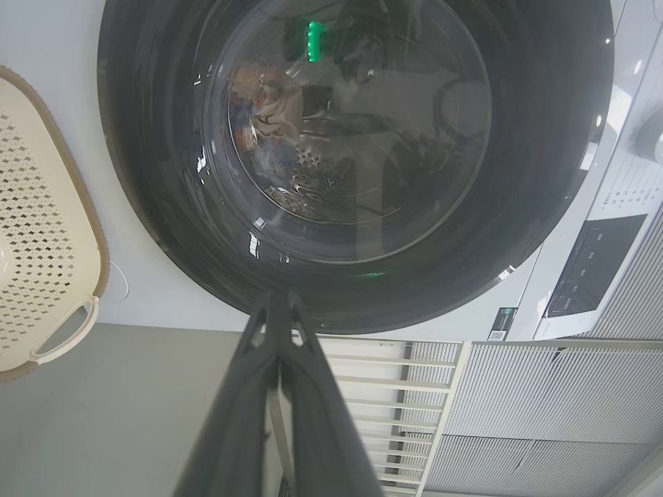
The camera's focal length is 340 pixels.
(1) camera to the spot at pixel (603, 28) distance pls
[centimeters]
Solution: 25.9 centimeters
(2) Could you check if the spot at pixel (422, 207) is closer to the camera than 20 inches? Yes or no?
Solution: yes
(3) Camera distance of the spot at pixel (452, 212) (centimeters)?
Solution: 37.6 centimeters
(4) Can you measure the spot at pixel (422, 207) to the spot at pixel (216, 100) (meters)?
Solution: 0.254 meters
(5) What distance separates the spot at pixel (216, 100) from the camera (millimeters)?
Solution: 338 millimeters
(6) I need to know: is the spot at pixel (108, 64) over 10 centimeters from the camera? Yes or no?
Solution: yes
